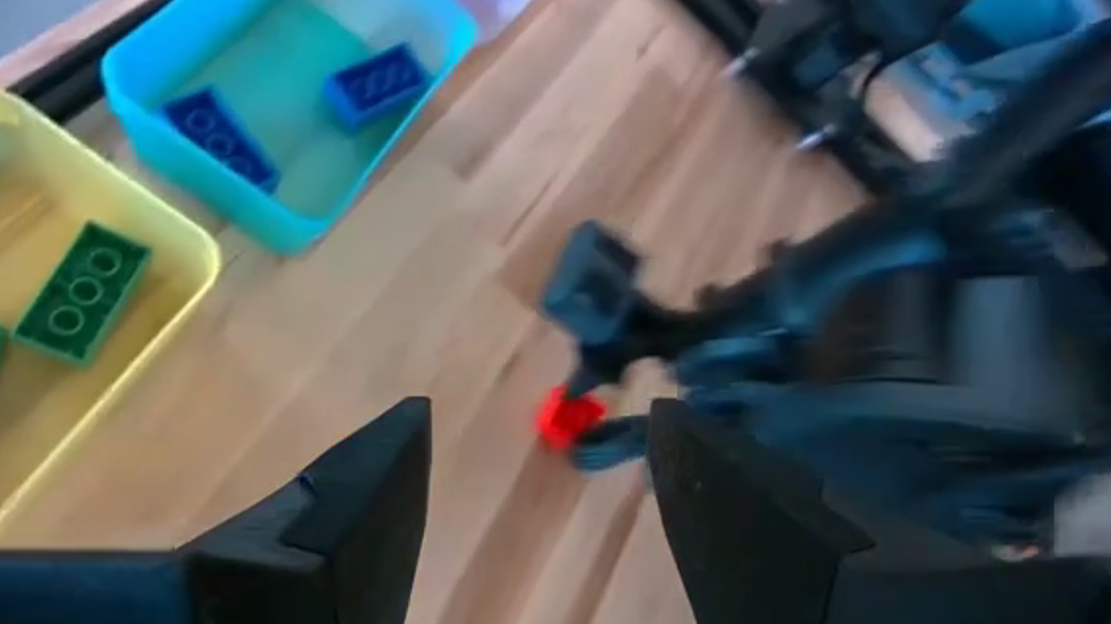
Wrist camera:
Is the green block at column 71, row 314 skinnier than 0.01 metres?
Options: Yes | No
No
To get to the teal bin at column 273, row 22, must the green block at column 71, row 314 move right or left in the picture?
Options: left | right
right
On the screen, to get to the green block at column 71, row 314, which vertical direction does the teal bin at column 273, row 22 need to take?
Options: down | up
down
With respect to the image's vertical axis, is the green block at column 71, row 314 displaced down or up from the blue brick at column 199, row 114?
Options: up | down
down
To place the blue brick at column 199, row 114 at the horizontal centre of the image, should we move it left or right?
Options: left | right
right
